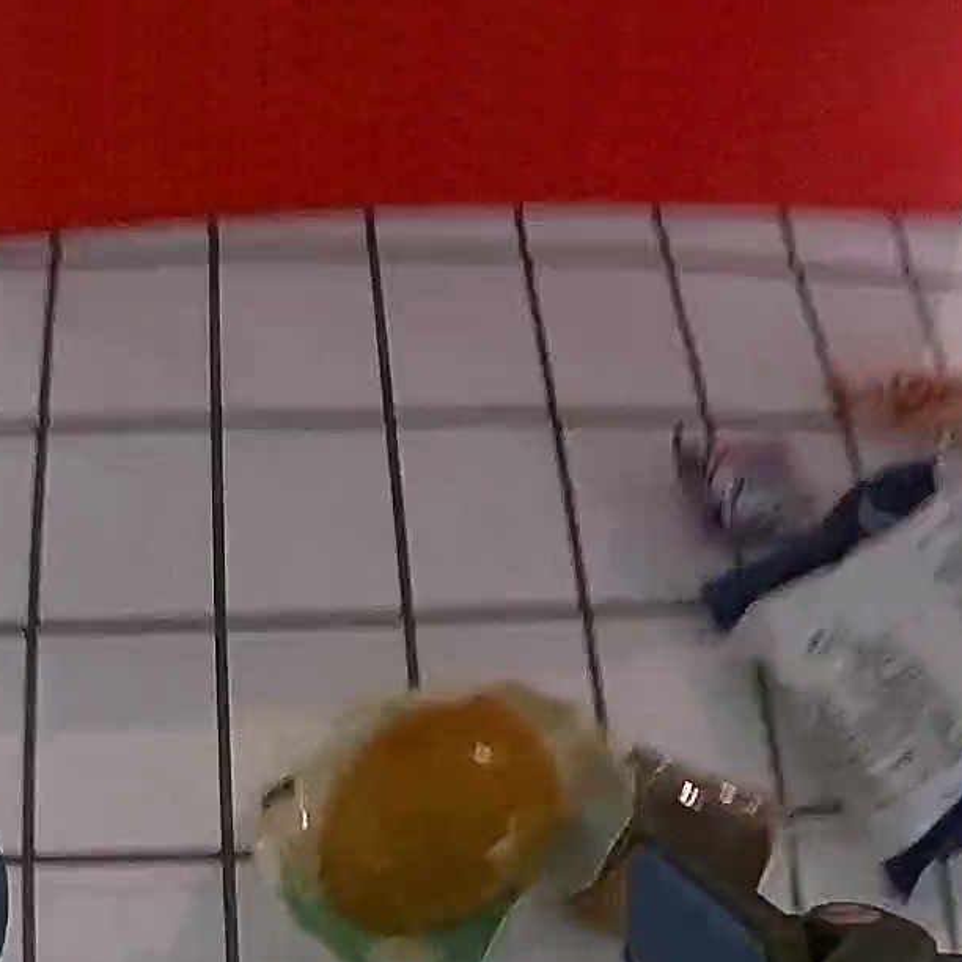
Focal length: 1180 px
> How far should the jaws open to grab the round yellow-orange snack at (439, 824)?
Approximately 45 mm.
